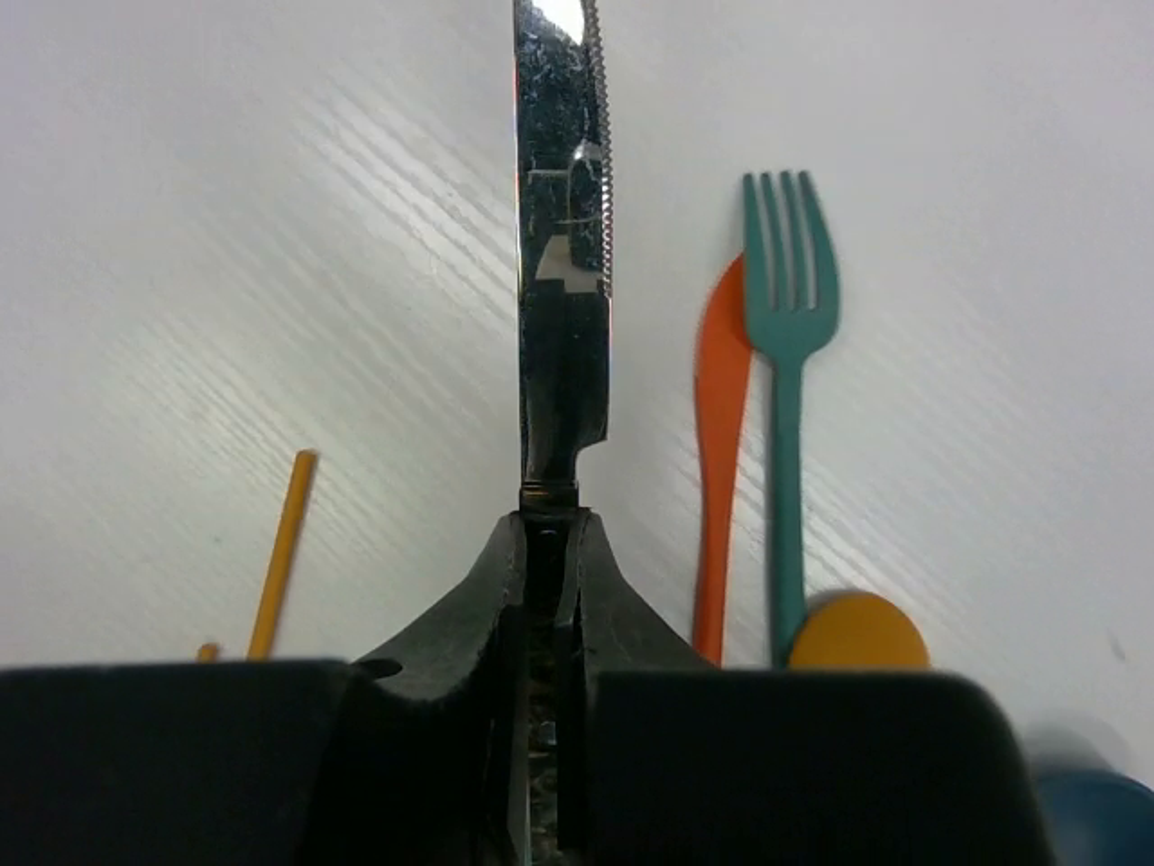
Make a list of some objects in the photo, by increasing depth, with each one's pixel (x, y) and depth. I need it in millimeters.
- teal plastic fork: [792, 294]; 172 mm
- orange plastic knife: [723, 356]; 181 mm
- yellow stick: [296, 498]; 186 mm

